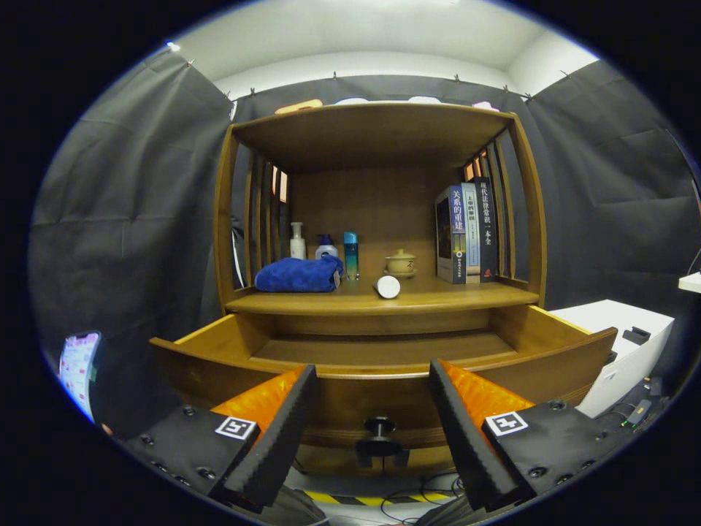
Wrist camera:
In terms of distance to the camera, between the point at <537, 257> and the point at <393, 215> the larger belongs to the point at <393, 215>.
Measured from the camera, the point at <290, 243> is 68.9 centimeters away.
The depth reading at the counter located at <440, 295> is 39.6 centimeters.
